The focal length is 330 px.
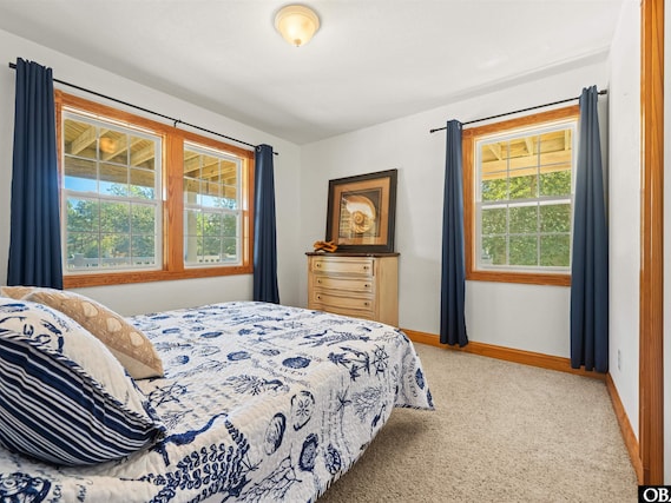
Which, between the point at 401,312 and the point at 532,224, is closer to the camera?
the point at 532,224

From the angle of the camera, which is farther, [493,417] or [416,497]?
[493,417]

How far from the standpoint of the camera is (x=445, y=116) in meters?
3.62

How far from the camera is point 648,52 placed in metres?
1.41

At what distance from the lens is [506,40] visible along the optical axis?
2.52 meters

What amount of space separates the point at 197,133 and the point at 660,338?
389cm

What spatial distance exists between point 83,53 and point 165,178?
116cm

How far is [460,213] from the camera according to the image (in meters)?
3.33

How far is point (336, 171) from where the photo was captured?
447 cm

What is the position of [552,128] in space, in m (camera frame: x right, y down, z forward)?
(1.99, -1.13, 3.13)

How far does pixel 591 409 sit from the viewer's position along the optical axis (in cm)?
223

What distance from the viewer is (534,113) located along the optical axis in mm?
3138

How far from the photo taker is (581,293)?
107 inches

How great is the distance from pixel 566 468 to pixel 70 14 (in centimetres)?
392

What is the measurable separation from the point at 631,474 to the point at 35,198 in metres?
3.87

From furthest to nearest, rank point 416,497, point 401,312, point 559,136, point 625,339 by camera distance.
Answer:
point 401,312 → point 559,136 → point 625,339 → point 416,497

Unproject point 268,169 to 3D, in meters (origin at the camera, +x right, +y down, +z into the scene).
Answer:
(-0.86, -1.05, 4.12)

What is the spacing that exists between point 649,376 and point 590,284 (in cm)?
157

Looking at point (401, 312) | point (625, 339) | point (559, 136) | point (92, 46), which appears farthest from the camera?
point (401, 312)

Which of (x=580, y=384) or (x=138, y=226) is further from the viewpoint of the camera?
(x=138, y=226)

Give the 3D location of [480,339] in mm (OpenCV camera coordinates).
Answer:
(1443, 888, 3370)

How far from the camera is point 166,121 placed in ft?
10.7

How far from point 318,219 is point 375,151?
1193 mm
